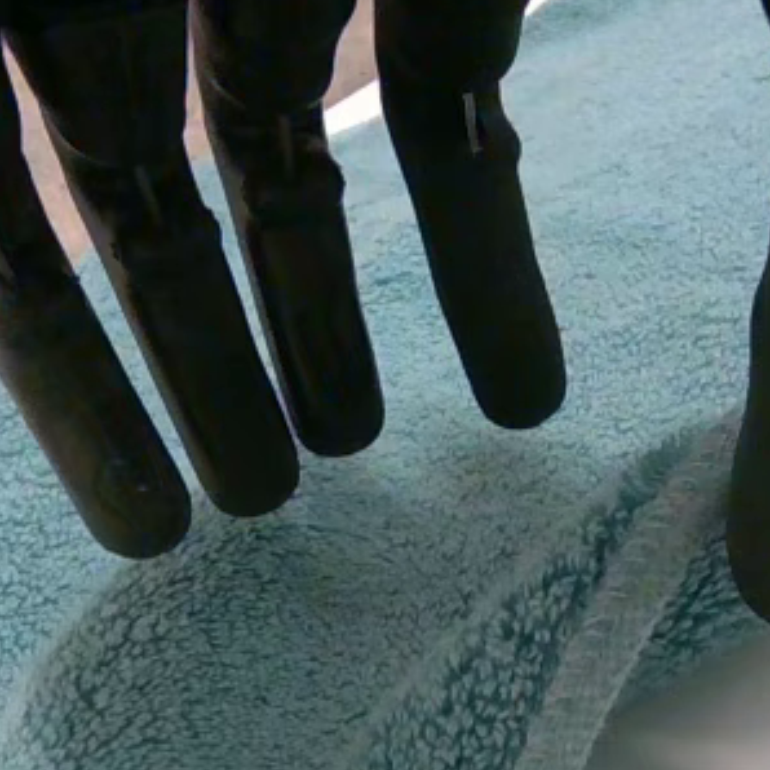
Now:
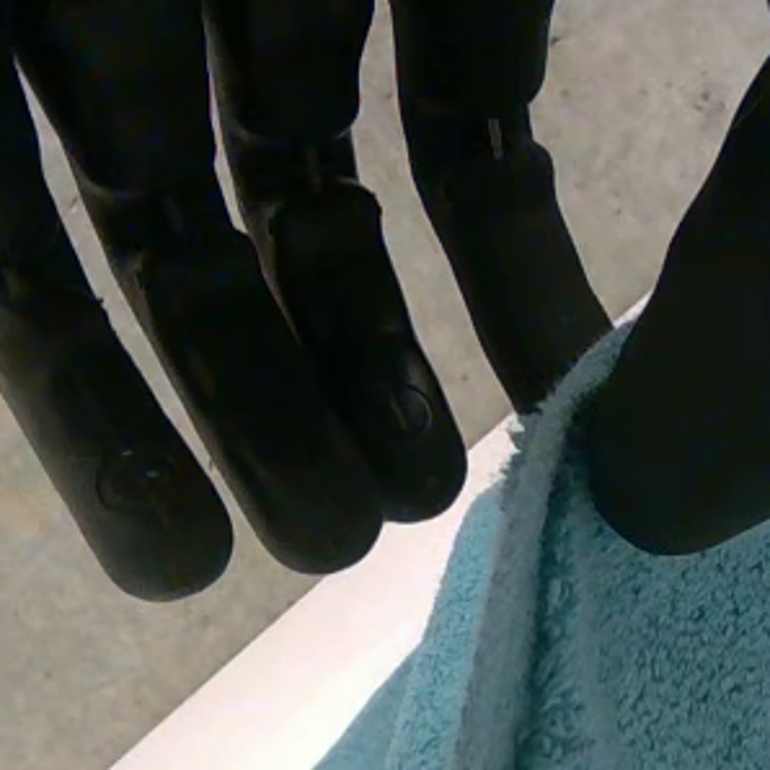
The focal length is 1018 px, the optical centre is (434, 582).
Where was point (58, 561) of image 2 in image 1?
out of view
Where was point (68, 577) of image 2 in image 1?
out of view
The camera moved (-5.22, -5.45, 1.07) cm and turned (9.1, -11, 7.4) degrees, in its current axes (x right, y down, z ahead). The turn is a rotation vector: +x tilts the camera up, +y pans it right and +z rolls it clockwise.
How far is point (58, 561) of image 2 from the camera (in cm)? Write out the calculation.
Match in image 1: out of view, so can't triangulate
Estimated depth ≈ 59.4 cm
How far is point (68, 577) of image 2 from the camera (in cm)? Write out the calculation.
Match in image 1: out of view, so can't triangulate
Estimated depth ≈ 59.7 cm
